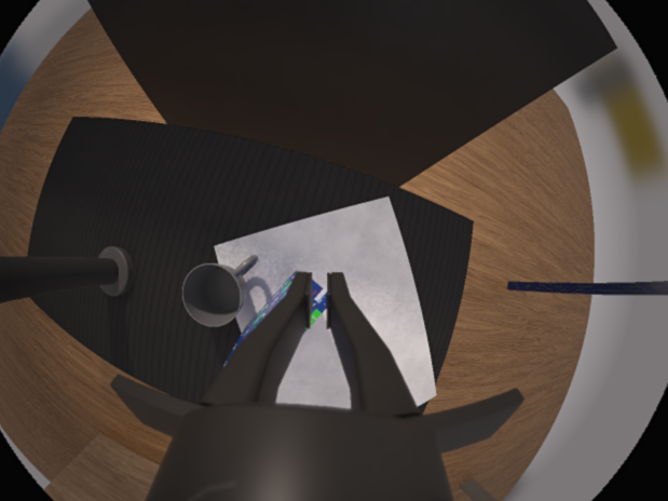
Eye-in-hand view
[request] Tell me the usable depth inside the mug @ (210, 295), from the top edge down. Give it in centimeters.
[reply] Roughly 8 centimetres.
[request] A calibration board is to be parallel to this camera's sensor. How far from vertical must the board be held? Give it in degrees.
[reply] Roughly 77°.
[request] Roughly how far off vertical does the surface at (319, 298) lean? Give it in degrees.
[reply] Roughly 90°.
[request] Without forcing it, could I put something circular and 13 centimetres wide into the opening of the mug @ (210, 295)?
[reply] Nope.
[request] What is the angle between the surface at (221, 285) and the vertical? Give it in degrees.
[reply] Roughly 90°.
